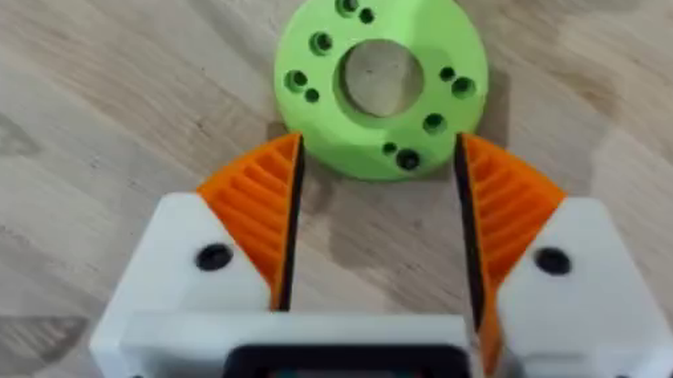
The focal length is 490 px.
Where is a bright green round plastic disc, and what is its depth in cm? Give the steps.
Location: (373, 5)
Edge pixels: (274, 76), (486, 76)
Span in pixels = 486 - 274 = 212 px
Actual span ≈ 8.8 cm
Distance = focal length × actual span / span in pixels = 490 × 8.8 / 212 = 20.3 cm
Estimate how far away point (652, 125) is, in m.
0.218
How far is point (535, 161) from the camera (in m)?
0.226
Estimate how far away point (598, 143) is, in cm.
22.2
